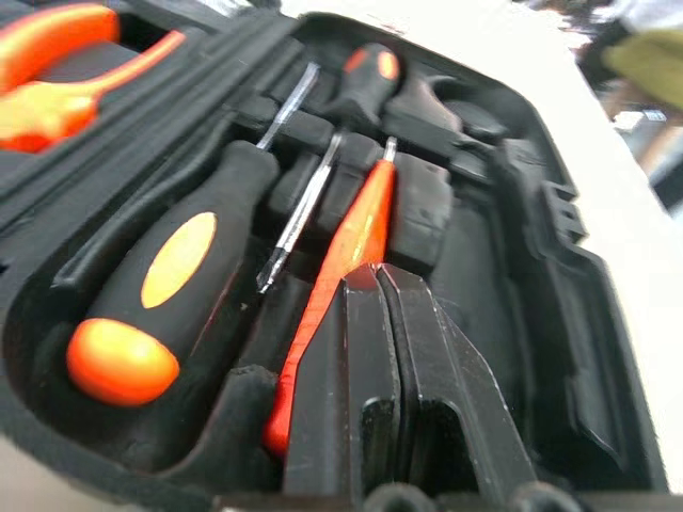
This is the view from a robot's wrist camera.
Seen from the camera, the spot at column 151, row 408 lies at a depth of 9.2 cm.
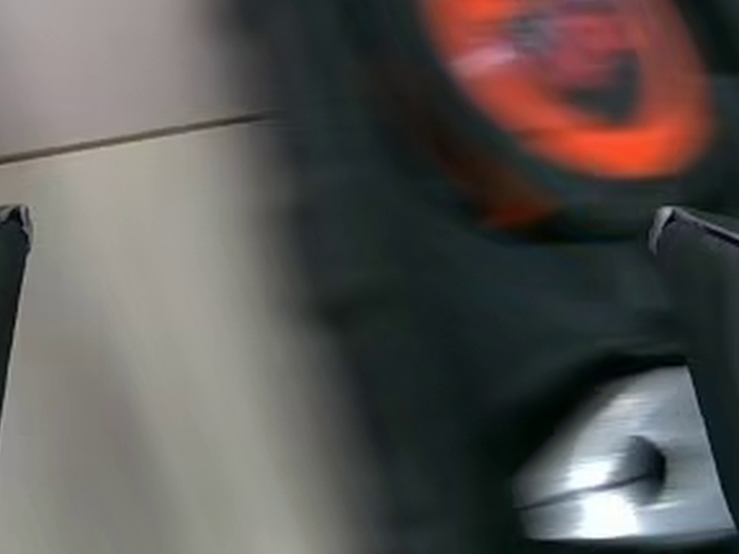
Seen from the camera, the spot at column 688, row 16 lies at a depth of 18.7 cm.
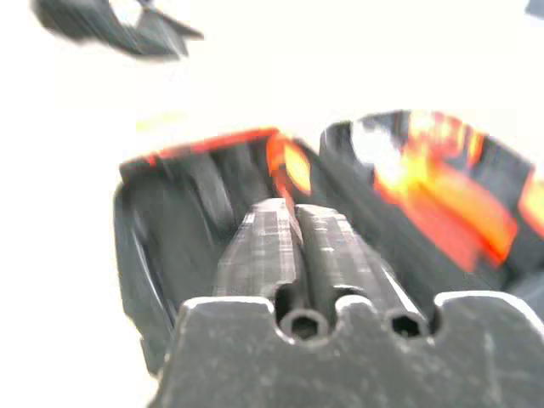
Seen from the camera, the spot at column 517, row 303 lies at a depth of 6.2 cm.
